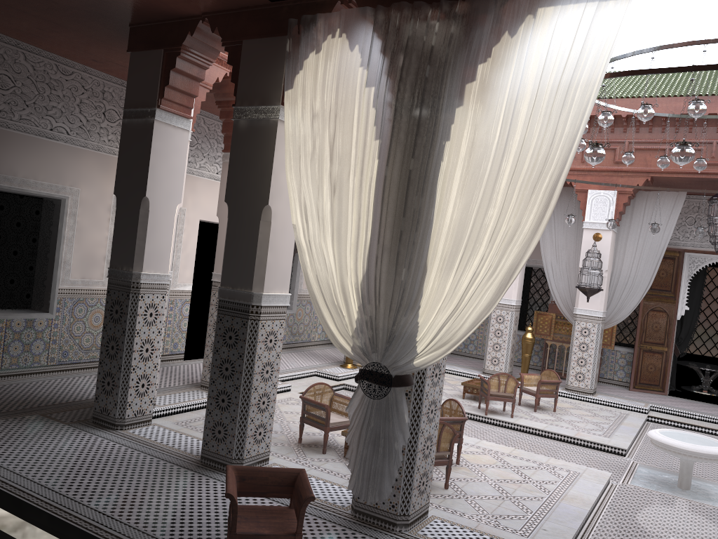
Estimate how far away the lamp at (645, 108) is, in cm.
301.3
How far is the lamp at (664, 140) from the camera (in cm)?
406.8
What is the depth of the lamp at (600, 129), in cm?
400.0
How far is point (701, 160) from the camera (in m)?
3.961
